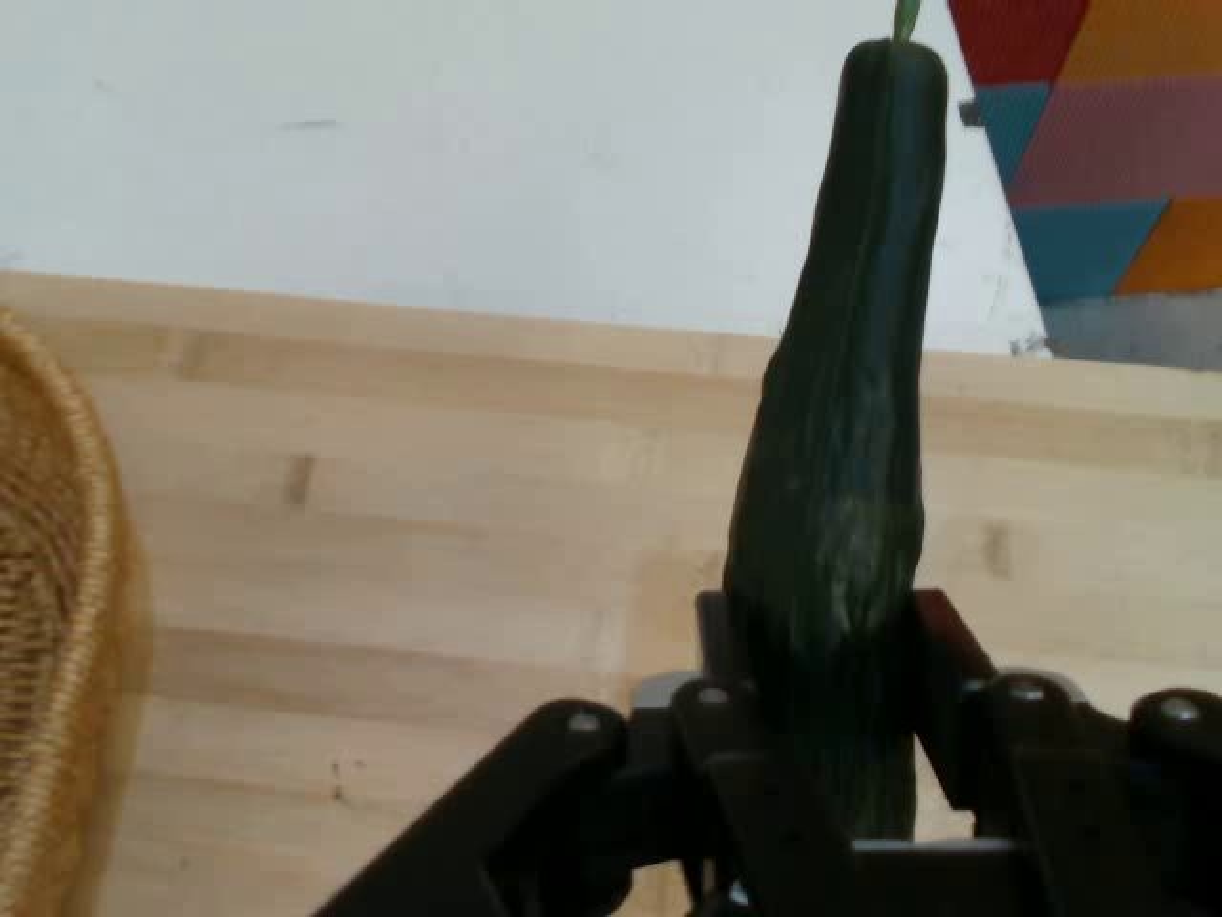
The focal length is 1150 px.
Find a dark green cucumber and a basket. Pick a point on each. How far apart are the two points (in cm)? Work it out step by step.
Dark green cucumber: pixel (829, 516), depth ≈ 17.2 cm
Basket: pixel (62, 501), depth ≈ 40.1 cm
Offset in the image plane ≈ 22.1 cm
Depth offset = 40.1 − 17.2 = 22.9 cm
Straight-line distance = √(offset in the image plane² + depth offset²) = √(22.1² + 22.9²) = 31.8 cm
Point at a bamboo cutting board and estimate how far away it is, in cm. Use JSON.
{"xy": [422, 524], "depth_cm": 42.1}
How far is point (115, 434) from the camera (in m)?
0.444
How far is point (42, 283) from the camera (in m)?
0.482
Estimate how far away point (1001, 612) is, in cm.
39.8
